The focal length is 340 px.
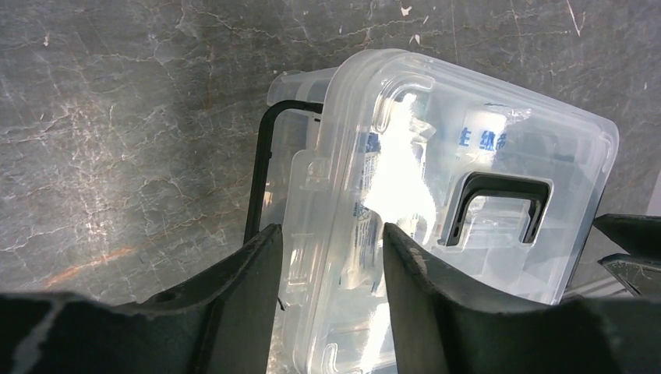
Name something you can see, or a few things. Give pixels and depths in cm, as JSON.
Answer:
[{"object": "lid", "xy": [499, 125], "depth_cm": 17.2}]

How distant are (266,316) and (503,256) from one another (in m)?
0.16

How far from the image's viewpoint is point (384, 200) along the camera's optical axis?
0.497 ft

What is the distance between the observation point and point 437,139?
15.6cm

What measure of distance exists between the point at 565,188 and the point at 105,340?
25.2 cm

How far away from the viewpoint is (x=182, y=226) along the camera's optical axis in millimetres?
241

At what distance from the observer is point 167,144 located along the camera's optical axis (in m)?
0.22

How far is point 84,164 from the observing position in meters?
0.20

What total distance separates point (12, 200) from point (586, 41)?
0.56 metres

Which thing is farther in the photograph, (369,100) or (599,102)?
(599,102)

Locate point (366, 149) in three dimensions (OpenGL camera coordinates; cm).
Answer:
(1.3, 1.6, -13.9)

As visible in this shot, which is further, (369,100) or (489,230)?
(489,230)

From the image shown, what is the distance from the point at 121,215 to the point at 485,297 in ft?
0.75

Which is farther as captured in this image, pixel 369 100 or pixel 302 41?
pixel 302 41

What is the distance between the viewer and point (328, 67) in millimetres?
260

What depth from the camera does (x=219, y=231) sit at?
0.836 feet

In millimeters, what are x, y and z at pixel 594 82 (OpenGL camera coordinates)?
(332, 136, -428)

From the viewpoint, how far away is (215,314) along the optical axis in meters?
0.06
